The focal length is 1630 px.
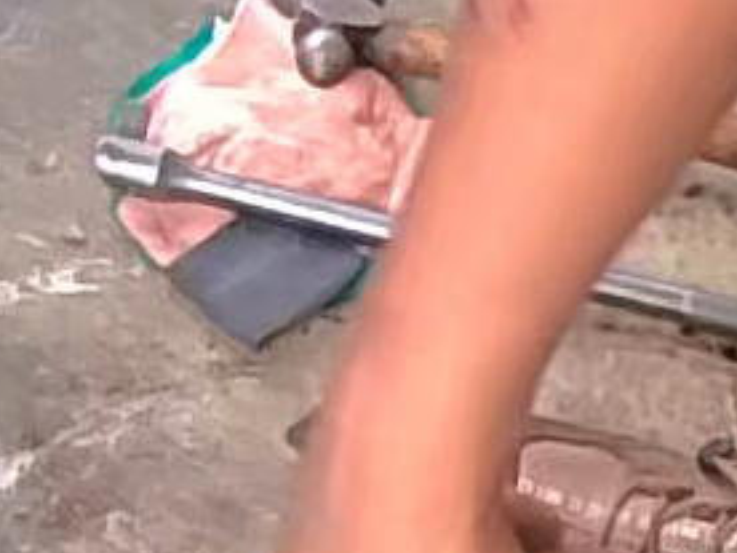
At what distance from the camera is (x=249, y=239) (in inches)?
27.83

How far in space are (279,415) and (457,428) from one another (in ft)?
1.08

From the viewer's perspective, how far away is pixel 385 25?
0.74 m

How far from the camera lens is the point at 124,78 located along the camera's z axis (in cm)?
77.8

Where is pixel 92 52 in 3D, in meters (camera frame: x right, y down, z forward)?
(-0.134, -0.109, 0.786)

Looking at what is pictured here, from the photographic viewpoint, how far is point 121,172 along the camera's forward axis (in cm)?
70.8

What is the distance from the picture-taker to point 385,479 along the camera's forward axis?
35.1 centimetres

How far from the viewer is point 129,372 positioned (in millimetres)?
673

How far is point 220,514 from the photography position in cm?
63.9

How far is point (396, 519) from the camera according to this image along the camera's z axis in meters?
0.35

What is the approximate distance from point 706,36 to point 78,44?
1.763ft

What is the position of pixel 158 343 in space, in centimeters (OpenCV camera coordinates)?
(-8.8, 2.8, 68.4)

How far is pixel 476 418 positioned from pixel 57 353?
0.37 meters

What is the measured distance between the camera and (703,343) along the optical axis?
27.85 inches

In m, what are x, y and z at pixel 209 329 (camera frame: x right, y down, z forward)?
(-0.067, 0.023, 0.684)

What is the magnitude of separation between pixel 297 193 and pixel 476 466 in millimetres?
378

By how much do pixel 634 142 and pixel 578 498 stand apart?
0.984ft
